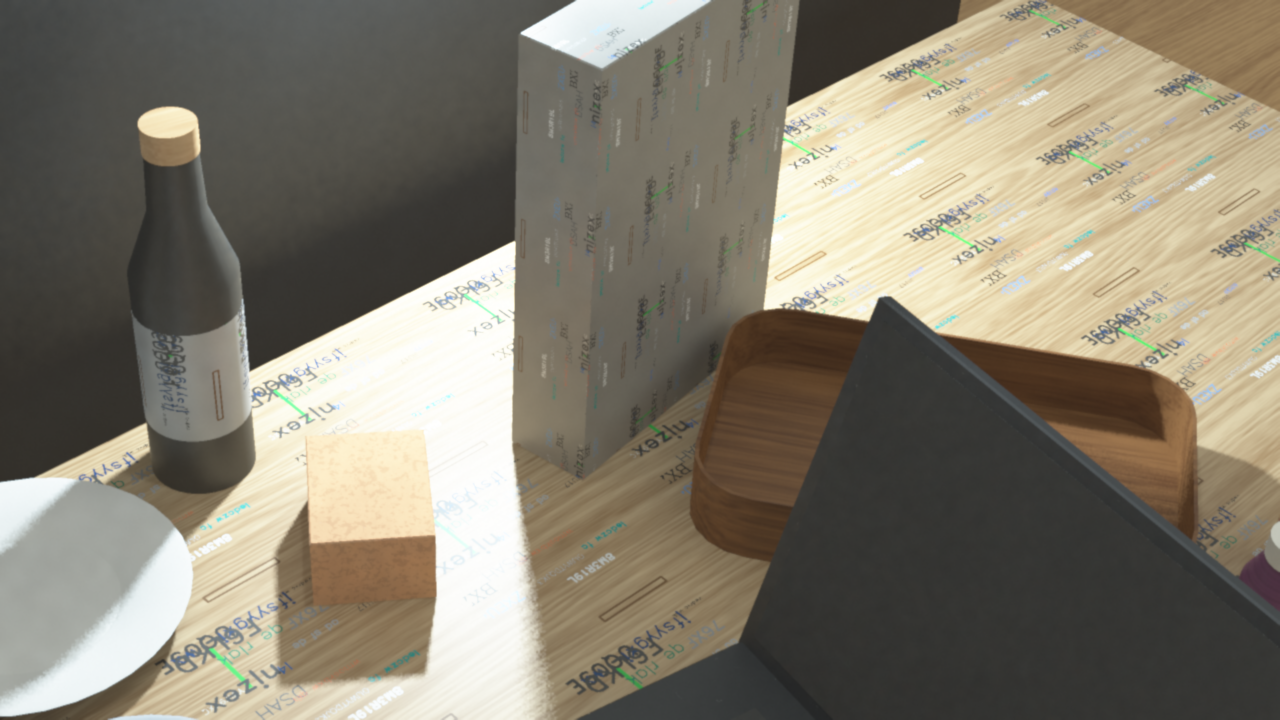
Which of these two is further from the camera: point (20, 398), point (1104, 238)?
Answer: That's point (1104, 238).
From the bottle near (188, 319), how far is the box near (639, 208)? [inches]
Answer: About 9.8 inches.
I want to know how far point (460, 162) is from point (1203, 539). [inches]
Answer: ~22.0 inches
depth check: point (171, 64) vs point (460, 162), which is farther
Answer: I'd go with point (460, 162).
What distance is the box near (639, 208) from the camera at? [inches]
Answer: Roughly 43.5 inches.
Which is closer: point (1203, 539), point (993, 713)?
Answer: Point (993, 713) is nearer the lens.
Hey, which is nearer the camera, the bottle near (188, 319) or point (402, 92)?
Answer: The bottle near (188, 319), it seems.
